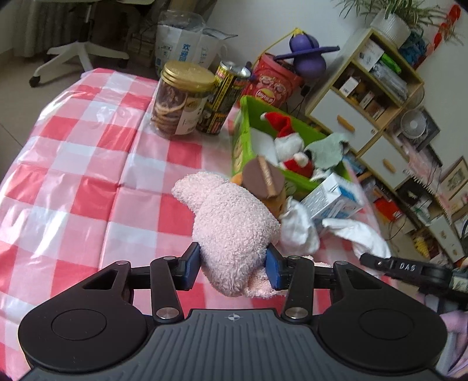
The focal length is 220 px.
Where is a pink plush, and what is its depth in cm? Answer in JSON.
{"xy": [234, 228], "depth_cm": 13.6}
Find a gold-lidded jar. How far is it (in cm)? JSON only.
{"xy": [186, 85], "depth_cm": 26.5}
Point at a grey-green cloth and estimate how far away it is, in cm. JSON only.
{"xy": [327, 151], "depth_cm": 39.9}
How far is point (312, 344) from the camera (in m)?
0.04
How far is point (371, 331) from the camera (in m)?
0.04
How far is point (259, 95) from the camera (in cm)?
105.5
